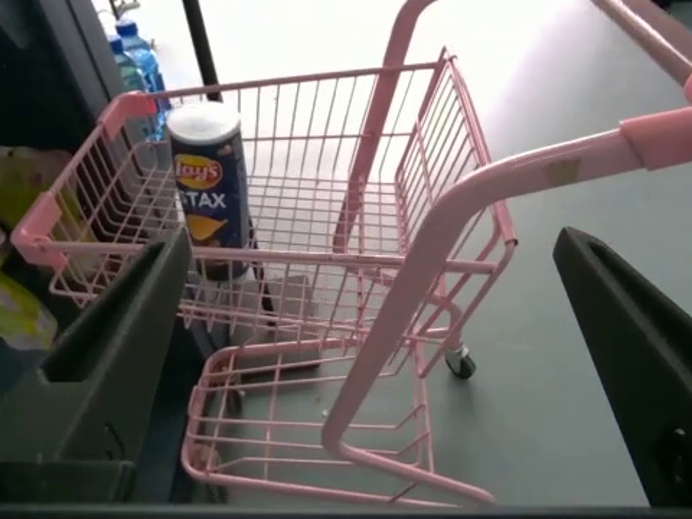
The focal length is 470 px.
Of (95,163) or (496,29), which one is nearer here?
(95,163)

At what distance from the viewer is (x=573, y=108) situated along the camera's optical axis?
179.9 centimetres

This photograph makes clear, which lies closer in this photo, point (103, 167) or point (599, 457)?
point (103, 167)

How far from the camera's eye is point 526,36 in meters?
2.203

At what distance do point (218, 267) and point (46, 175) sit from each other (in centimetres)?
24.7

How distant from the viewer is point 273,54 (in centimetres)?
218.4

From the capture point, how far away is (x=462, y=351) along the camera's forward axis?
3.440ft

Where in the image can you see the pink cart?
(552, 163)

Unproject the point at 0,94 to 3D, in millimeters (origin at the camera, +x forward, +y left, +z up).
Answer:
(510, 384, 184)

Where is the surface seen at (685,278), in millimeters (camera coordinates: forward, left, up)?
(1241, -880, -51)

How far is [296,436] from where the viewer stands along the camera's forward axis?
37.35 inches

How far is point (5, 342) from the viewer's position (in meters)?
0.574

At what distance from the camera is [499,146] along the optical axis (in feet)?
5.476

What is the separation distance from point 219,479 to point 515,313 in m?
0.777

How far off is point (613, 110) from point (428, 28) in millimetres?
1008

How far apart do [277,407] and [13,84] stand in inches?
29.46

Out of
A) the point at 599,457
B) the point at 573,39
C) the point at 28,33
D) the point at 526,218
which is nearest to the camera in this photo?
the point at 28,33

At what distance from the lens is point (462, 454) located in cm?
97.0
